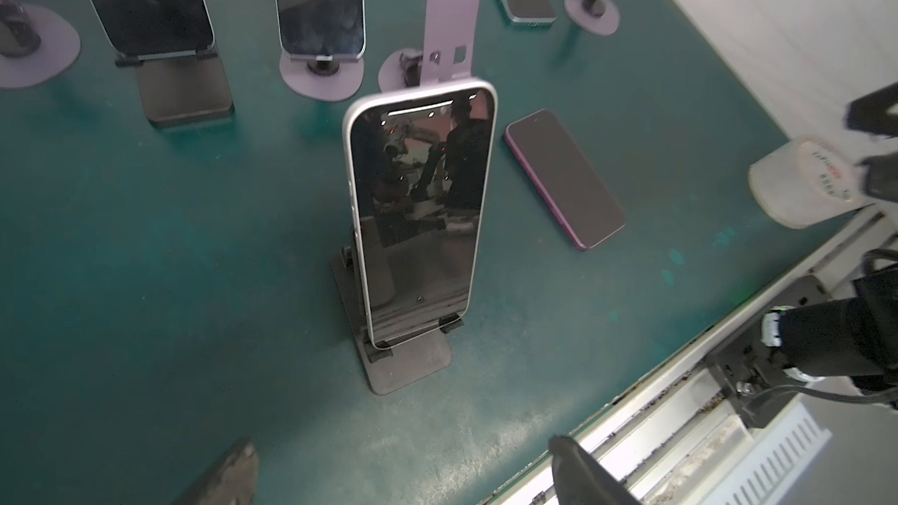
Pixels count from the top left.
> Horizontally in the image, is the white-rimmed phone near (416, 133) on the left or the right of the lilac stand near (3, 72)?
right
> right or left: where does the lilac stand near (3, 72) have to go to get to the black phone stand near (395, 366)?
right
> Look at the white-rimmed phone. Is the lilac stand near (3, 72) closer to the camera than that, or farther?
farther
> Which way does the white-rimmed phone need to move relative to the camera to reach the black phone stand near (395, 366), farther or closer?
farther
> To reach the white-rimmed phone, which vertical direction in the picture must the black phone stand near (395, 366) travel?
up
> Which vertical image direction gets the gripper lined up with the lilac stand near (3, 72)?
up
